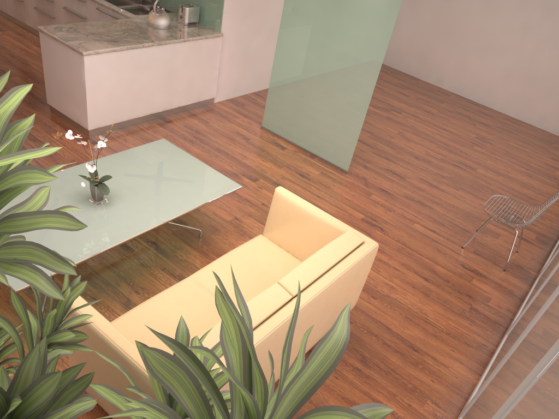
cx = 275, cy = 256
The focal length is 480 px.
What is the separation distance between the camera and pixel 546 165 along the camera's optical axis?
6.94m

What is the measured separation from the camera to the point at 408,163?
6.11 meters

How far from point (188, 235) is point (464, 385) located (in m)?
2.49

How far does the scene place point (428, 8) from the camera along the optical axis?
8.48 m

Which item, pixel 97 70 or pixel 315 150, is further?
pixel 315 150

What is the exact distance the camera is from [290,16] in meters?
5.22

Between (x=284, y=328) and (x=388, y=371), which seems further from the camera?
(x=388, y=371)

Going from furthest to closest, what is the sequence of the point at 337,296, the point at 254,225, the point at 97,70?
the point at 97,70 → the point at 254,225 → the point at 337,296

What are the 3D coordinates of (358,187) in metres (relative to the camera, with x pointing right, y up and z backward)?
(0.92, 0.76, -5.38)

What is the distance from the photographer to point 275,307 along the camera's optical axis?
2.53m

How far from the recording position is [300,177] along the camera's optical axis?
532 cm

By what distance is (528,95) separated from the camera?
8.08m

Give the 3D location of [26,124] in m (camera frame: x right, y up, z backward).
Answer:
(-0.77, 0.41, -1.48)

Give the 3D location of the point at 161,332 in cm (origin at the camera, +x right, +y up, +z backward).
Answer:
(-65, -44, -276)

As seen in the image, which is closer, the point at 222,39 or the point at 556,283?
the point at 556,283

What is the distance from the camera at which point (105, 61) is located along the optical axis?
478cm

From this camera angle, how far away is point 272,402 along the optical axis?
3.42ft

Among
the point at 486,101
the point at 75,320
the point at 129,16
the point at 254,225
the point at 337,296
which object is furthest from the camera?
the point at 486,101

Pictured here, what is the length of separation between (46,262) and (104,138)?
6.04 feet

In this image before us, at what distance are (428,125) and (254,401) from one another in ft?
23.7

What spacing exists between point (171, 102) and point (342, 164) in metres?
2.17

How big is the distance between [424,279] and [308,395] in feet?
11.8

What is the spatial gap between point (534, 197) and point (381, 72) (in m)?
4.13
